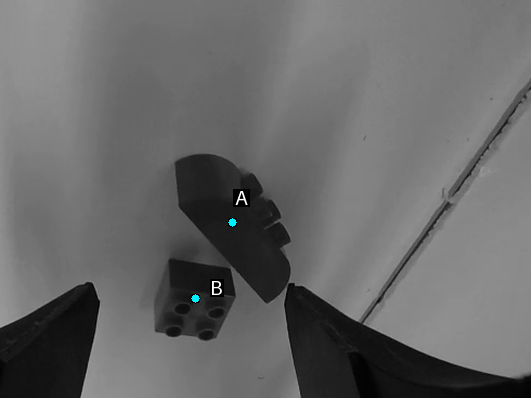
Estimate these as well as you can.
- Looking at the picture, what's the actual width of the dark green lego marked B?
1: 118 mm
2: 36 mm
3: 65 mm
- 2
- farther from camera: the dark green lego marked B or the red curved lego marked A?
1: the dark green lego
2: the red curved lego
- 1
